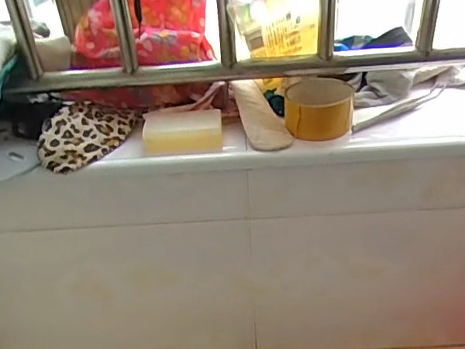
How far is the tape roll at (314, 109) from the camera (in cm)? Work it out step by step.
Edge pixels: (284, 109), (353, 109)
Real size: about 8.8 cm
Size in the image = 353 - 284 = 69 px
Focal length: about 470 px
Depth = focal length * real size / size in the image = 470 * 8.8 / 69 = 59.9 cm
